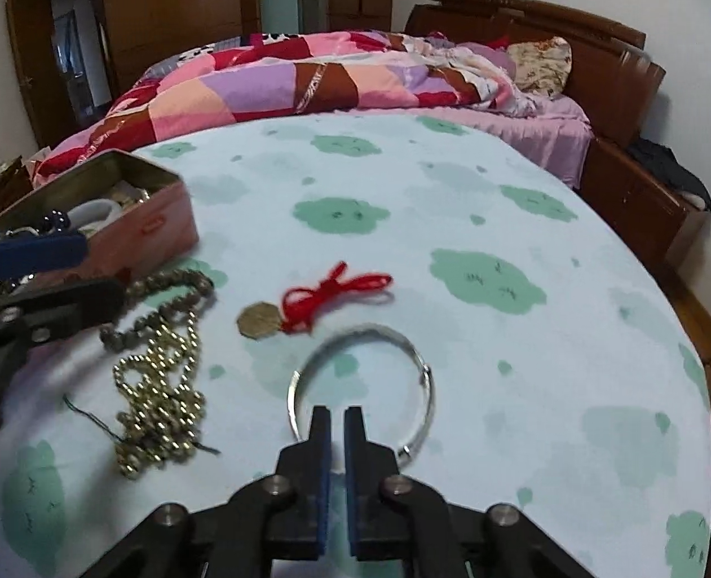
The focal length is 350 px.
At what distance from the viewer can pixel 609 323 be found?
0.17 meters

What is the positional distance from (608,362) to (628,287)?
0.08 metres

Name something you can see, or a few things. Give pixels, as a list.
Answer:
- red cord (328, 290)

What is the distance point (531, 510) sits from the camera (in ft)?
0.33

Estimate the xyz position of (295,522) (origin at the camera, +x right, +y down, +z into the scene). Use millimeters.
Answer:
(-12, 50, 61)

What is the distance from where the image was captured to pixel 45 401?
0.12 m

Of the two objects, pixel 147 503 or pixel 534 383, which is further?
pixel 534 383

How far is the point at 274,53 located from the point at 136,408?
1.22 meters

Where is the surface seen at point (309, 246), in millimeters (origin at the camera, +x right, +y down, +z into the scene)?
(-28, -27, 212)

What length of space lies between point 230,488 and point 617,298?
0.25 meters

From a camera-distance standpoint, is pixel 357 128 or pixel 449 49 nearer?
pixel 357 128

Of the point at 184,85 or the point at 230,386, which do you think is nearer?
the point at 230,386

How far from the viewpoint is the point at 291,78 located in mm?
818

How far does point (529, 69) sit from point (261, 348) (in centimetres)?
172.3

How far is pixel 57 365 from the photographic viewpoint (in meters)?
0.14

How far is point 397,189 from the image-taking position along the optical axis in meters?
0.26

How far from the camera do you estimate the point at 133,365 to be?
0.14m

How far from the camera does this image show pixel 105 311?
4.11 inches
